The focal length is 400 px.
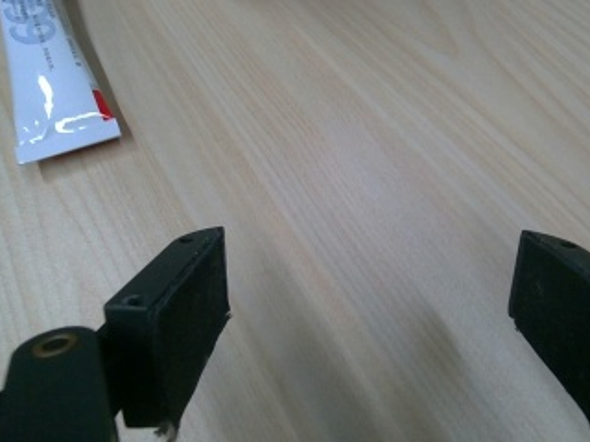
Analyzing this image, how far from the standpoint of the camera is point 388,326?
0.409 ft

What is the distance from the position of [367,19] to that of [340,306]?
0.436 ft

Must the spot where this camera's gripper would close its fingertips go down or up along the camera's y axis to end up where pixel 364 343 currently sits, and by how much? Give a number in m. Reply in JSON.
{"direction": "down", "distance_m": 0.032}

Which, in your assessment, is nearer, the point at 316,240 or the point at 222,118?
the point at 316,240

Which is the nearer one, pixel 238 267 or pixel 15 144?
pixel 238 267

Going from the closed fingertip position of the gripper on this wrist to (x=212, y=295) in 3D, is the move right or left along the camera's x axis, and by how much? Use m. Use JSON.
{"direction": "left", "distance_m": 0.036}

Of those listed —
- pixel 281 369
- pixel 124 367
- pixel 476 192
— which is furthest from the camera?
pixel 476 192

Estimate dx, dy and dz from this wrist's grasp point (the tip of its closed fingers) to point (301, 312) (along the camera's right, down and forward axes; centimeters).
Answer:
(-1.6, 2.3, 1.7)

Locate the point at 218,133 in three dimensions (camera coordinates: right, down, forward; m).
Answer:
(-0.029, -0.034, 0.158)

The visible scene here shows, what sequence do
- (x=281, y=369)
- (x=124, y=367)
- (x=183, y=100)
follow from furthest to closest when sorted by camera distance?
1. (x=183, y=100)
2. (x=281, y=369)
3. (x=124, y=367)

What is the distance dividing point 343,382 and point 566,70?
16.2 centimetres

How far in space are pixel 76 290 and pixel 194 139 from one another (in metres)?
0.066

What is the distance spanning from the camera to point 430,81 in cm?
16.5

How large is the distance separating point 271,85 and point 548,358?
5.38 inches

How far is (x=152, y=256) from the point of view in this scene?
0.451ft

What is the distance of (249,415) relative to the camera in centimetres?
11.6

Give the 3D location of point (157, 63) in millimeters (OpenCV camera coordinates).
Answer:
(-57, -66, 173)

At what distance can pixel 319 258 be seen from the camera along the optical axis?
13.5cm

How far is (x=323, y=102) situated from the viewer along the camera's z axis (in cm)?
16.2

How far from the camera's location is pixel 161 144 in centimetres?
15.6

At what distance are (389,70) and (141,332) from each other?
147 mm

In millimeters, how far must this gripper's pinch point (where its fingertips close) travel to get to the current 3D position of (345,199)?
35

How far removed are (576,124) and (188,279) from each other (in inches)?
6.43

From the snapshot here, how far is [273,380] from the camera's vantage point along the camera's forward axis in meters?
0.120

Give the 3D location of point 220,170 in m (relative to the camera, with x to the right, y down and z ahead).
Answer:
(-0.027, -0.019, 0.151)

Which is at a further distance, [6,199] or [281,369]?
[6,199]

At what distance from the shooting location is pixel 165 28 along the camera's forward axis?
0.182 meters
